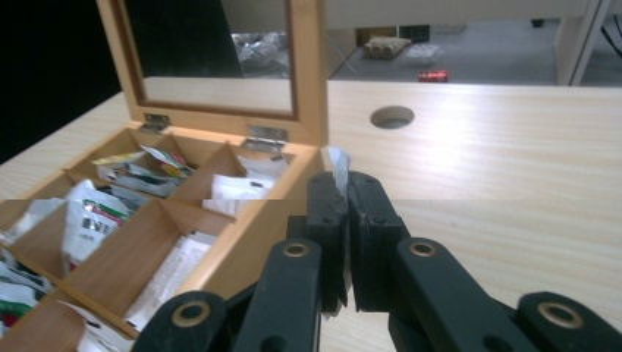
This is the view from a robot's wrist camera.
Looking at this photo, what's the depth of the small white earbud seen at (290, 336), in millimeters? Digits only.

not visible

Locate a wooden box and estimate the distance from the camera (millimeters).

(242, 242), 171 millimeters

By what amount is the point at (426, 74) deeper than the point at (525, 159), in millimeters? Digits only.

1341

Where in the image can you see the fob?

no fob in this image

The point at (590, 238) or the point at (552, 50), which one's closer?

point at (590, 238)

